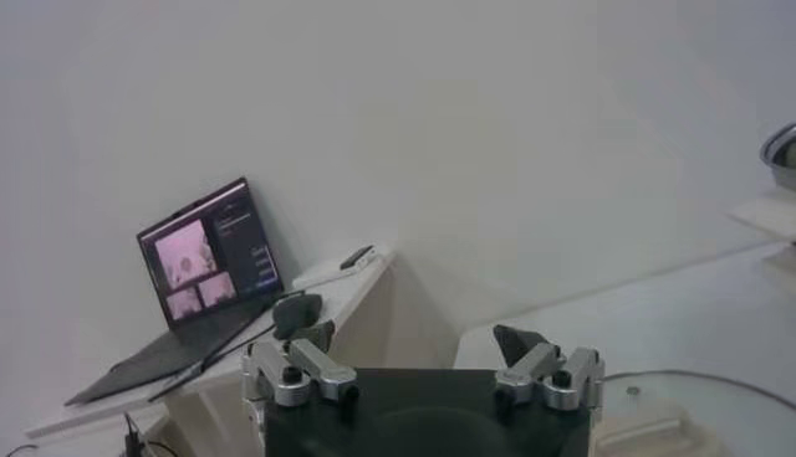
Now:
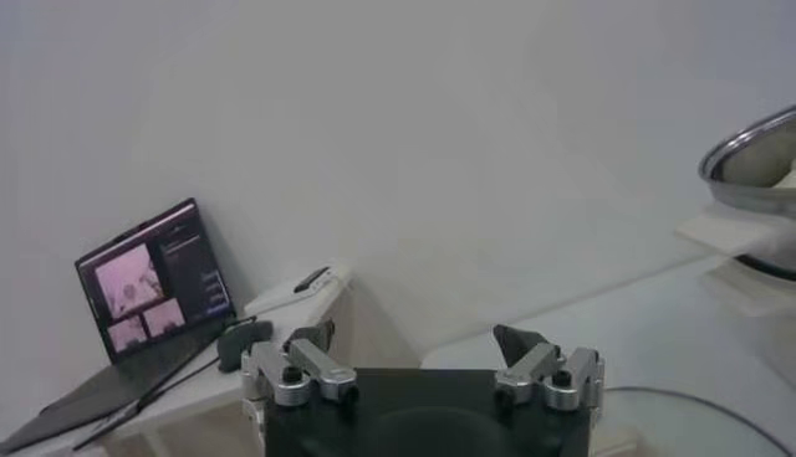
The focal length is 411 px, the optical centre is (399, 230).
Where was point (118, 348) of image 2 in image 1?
[176, 316]
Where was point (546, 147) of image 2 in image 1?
[594, 130]
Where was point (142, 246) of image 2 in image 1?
[197, 222]
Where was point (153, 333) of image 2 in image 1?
[207, 303]
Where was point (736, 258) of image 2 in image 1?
[793, 244]
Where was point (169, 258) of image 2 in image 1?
[222, 234]
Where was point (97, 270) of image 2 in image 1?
[157, 243]
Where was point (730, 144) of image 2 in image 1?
[793, 130]
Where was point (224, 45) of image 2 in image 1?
[276, 29]
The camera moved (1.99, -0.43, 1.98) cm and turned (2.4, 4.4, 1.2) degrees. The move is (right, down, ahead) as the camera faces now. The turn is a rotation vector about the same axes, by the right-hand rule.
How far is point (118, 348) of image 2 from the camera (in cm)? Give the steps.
Same point in image 1: (176, 316)
Lens distortion: small
Corrected for the turn = (176, 316) rotated by (-2.4, -4.4, -1.2) degrees = (133, 344)
Shift in x = 133 - 118 = 15 px
Pixels from centre = 133 - 399 = -266 px
Depth = (focal length · move right - pixels from centre · move ahead) / shift = (411 · 1.99 - (-266) · 1.98) / 15 = (817.89 - (-526.68)) / 15 = 1344.57 / 15 = 89.6 cm
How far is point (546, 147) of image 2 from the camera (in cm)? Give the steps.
Same point in image 1: (594, 130)
Lens distortion: small
Corrected for the turn = (594, 130) rotated by (-2.4, -4.4, -1.2) degrees = (553, 147)
Shift in x = 553 - 546 = 7 px, too small to triangulate
Depth by eye ≈ 64.9 cm
